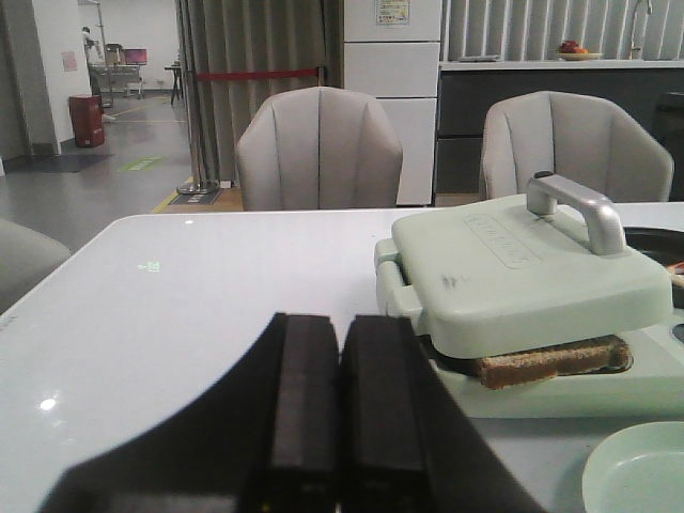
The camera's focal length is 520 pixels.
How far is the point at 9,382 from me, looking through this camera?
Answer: 46.2 centimetres
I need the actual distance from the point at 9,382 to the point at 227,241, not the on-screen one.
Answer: 38.3 centimetres
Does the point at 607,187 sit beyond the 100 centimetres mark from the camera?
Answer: Yes
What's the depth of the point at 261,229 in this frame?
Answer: 85.5 centimetres
